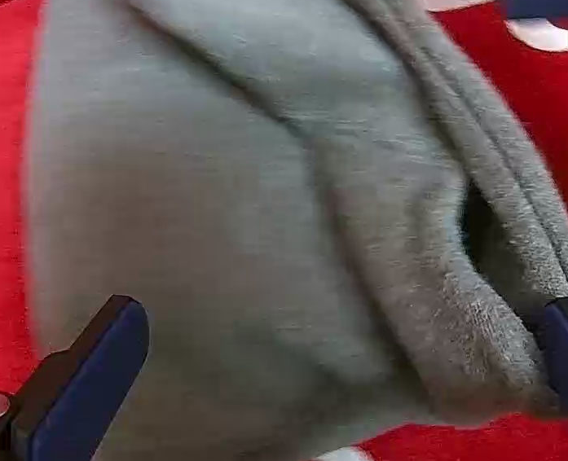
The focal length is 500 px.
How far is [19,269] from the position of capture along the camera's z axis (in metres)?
0.21

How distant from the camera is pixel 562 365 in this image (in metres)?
0.10

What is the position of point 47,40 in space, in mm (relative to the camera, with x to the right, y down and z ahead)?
(-133, -98, 240)

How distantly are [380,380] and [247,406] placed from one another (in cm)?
4.5

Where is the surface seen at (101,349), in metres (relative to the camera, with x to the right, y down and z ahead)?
(-0.039, 0.026, 0.100)

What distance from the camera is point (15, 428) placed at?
0.238 ft

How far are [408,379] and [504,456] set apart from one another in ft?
0.20

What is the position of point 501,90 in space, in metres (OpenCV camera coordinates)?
(0.119, -0.075, 0.248)

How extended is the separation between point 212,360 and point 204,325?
0.01 metres

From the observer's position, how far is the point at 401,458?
0.17 meters

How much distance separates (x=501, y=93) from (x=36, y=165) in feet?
0.78

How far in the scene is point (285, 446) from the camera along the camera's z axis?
161 mm

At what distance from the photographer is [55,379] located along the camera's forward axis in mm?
87

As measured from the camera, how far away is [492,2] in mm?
284

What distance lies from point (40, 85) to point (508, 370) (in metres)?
0.23

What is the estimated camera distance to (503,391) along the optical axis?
11.5cm

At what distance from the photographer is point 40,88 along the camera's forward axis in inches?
8.79
